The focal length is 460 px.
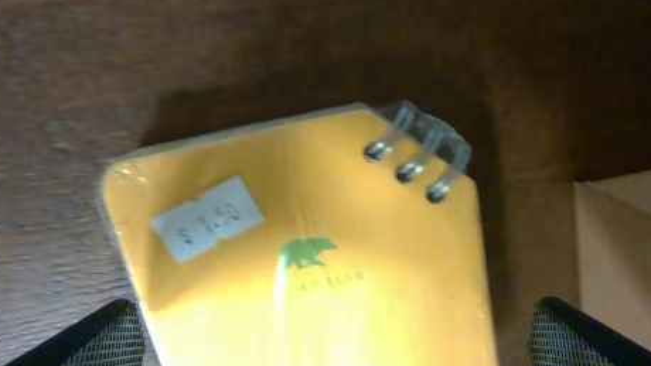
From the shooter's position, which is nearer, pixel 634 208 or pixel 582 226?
pixel 634 208

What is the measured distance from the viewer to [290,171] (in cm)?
10.2

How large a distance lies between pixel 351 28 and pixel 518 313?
0.303ft

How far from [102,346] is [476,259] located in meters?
0.081

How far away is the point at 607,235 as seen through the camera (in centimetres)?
11.4

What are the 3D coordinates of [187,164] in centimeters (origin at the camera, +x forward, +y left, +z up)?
(10.0, 3.0, 0.4)

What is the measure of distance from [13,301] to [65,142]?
4.6 cm

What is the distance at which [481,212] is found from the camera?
4.82 inches

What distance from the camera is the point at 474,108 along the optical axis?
115 mm

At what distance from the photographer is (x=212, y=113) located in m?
0.112

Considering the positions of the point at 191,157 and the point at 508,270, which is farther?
the point at 508,270

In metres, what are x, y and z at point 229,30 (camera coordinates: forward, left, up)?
(0.107, 0.022, 0.036)

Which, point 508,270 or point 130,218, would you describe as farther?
point 508,270

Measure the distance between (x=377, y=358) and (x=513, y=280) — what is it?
44 mm

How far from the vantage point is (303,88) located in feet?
0.366

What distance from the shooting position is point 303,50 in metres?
0.109

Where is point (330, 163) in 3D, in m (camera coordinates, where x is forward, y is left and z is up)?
(0.102, -0.001, 0.004)

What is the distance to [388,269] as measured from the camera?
110 mm

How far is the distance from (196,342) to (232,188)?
3.9 cm

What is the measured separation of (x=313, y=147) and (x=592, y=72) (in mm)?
75

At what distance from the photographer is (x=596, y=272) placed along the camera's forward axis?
4.79 inches
